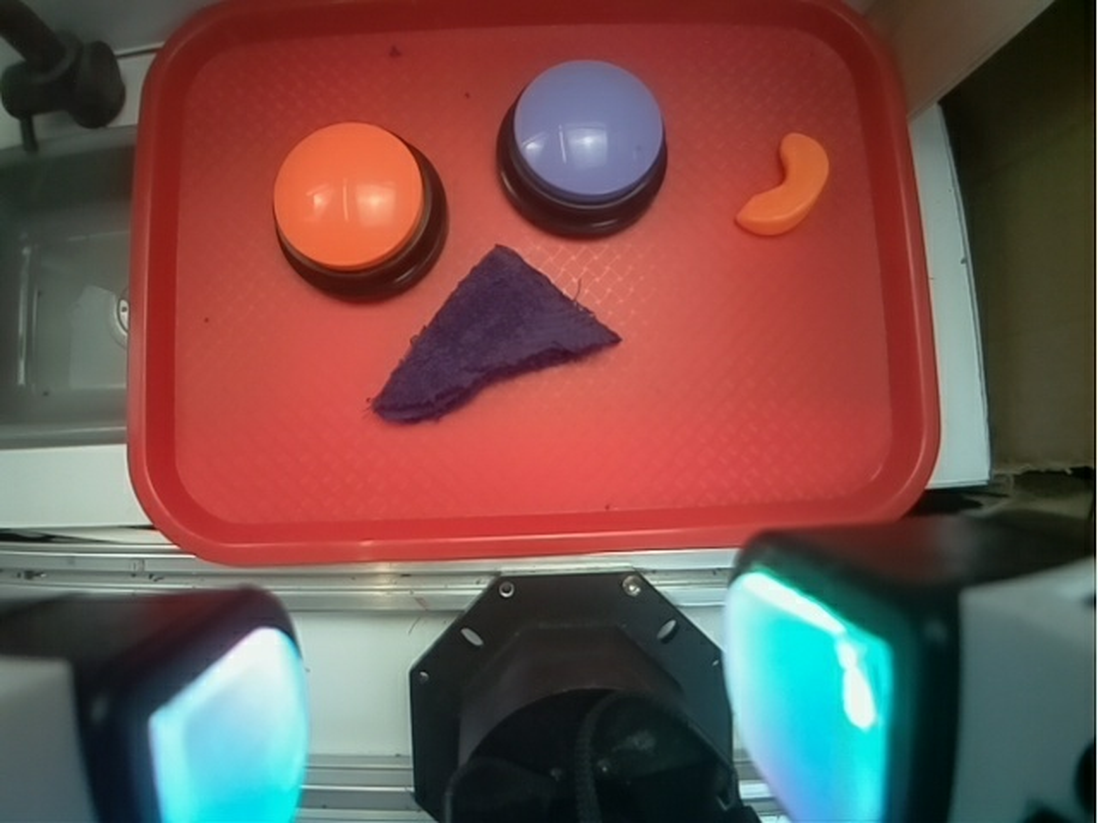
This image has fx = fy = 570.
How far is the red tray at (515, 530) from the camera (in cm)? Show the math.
Physical span: about 40.7 cm
Edge pixels: (131, 282), (925, 282)
Span in the image = 925 - 131 = 794 px
Distance from the camera = focal length * physical span / span in the image = 570 * 40.7 / 794 = 29.2 cm
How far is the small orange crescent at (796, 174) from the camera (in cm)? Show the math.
Physical span: about 5.8 cm
Edge pixels: (760, 235), (817, 141)
Span in the image = sqrt((817 - 760)^2 + (235 - 141)^2) = 110 px
Distance from the camera = focal length * physical span / span in the image = 570 * 5.8 / 110 = 30.1 cm
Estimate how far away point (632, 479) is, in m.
0.285
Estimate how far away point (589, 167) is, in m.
0.261
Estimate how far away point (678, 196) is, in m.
0.295
